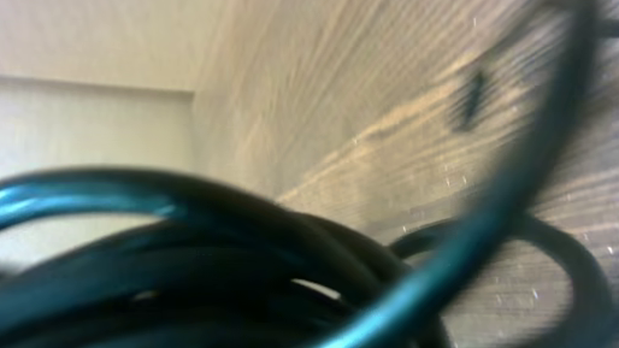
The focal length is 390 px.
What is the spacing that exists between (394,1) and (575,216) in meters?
0.18

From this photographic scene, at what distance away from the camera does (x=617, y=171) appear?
161 millimetres

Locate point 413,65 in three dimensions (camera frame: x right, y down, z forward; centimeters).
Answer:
(6.9, -7.2, 26.4)

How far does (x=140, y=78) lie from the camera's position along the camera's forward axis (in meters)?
0.87

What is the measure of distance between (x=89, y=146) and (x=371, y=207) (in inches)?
30.88

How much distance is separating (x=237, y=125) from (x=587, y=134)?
52.2cm

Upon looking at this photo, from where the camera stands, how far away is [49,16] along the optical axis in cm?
65.1

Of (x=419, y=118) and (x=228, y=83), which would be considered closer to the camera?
(x=419, y=118)

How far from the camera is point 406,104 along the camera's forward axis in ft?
0.89

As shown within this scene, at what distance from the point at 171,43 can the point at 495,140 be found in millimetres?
704

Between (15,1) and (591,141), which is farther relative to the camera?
(15,1)

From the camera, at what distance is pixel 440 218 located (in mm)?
248

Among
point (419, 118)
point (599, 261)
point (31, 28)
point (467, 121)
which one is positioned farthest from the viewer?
point (31, 28)

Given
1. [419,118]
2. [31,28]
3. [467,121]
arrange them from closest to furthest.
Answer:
[467,121] → [419,118] → [31,28]

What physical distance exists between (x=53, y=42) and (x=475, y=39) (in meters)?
0.77

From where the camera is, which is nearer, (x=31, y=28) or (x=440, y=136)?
(x=440, y=136)

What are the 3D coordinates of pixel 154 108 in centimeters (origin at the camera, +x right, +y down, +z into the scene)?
(-38.3, -16.1, 96.2)

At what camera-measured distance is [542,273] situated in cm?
19.0

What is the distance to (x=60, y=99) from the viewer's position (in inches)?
34.21

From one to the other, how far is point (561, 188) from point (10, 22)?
0.83m

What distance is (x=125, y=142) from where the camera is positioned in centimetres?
90.9

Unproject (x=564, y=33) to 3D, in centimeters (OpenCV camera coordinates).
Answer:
(11.4, -6.3, 17.8)

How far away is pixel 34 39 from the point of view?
698 millimetres
